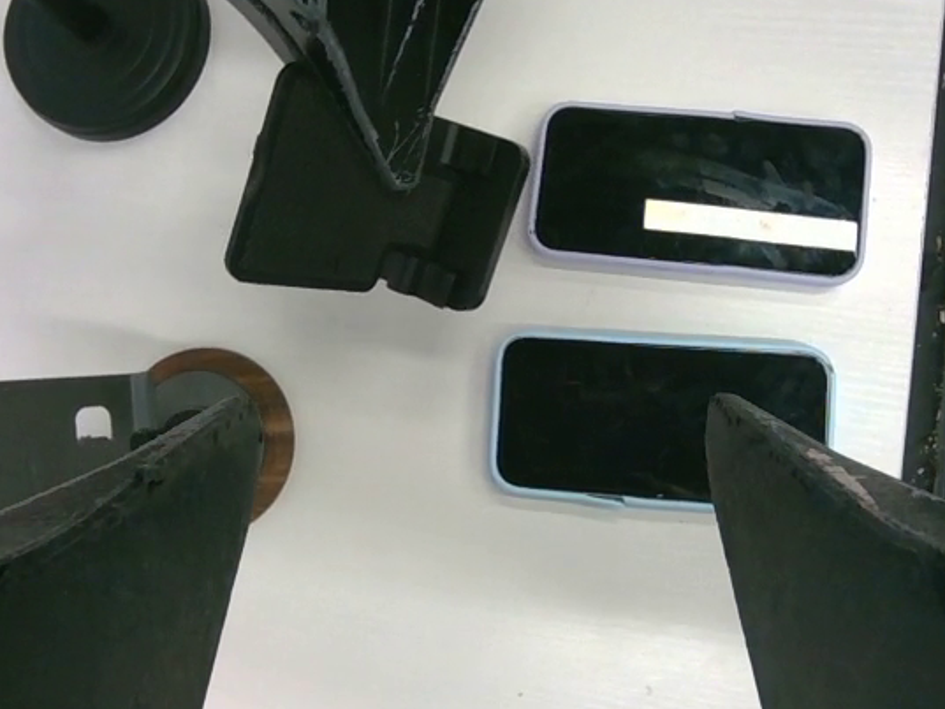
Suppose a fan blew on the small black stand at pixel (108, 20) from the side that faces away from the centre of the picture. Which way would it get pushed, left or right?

Right.

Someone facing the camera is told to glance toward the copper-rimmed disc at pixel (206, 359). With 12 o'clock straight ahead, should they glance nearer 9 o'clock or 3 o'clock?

3 o'clock.

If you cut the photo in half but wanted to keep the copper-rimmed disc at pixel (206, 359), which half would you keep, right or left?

Left.

